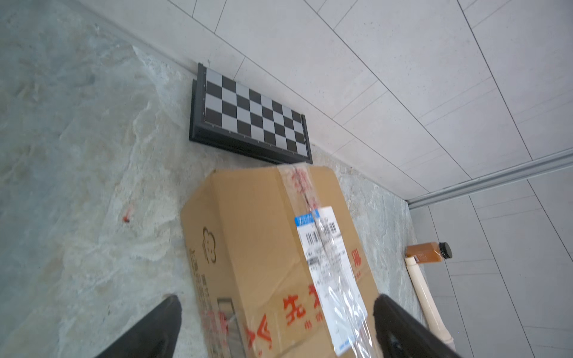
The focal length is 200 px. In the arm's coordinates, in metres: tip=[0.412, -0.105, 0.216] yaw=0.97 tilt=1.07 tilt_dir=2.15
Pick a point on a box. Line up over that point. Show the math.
Box: at (257, 300)
Where the gripper would land: (175, 305)
Error right in the image ≈ 0.038 m
Error up in the image ≈ 0.004 m
Image right, in the arm's axes = (cos(yaw), sin(yaw)) = (cos(0.97), sin(0.97)) = (0.565, 0.825)
Image up, in the arm's axes = (-sin(yaw), cos(yaw)) = (-0.825, 0.565)
Move = error right × image right + error up × image up = 0.038 × (0.565, 0.825) + 0.004 × (-0.825, 0.565) = (0.018, 0.034) m
Goal = tip + move = (0.412, -0.105) + (0.018, 0.034) = (0.430, -0.071) m
Distance to move = √(0.018² + 0.034²) = 0.038 m
Lined up already (within 0.02 m)? 0.038 ≥ 0.02, so no
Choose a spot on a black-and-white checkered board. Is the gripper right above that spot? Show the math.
Black-and-white checkered board: at (259, 122)
Where the gripper would land: (175, 305)
Error right in the image ≈ 0.078 m
Error up in the image ≈ 0.288 m
Image right, in the arm's axes = (cos(yaw), sin(yaw)) = (cos(0.97), sin(0.97)) = (0.565, 0.825)
Image up, in the arm's axes = (-sin(yaw), cos(yaw)) = (-0.825, 0.565)
Move = error right × image right + error up × image up = 0.078 × (0.565, 0.825) + 0.288 × (-0.825, 0.565) = (-0.194, 0.227) m
Goal = tip + move = (0.412, -0.105) + (-0.194, 0.227) = (0.218, 0.122) m
Distance to move = √((-0.194)² + 0.227²) = 0.299 m
Lined up (within 0.02 m)? 0.299 ≥ 0.02, so no
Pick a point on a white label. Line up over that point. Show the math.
White label: at (341, 332)
Where the gripper would land: (175, 305)
Error right in the image ≈ 0.139 m
Error up in the image ≈ -0.025 m
Image right, in the arm's axes = (cos(yaw), sin(yaw)) = (cos(0.97), sin(0.97)) = (0.565, 0.825)
Image up, in the arm's axes = (-sin(yaw), cos(yaw)) = (-0.825, 0.565)
Move = error right × image right + error up × image up = 0.139 × (0.565, 0.825) + (-0.025) × (-0.825, 0.565) = (0.099, 0.101) m
Goal = tip + move = (0.412, -0.105) + (0.099, 0.101) = (0.511, -0.004) m
Distance to move = √(0.099² + 0.101²) = 0.141 m
Lined up already (within 0.02 m)? 0.141 ≥ 0.02, so no
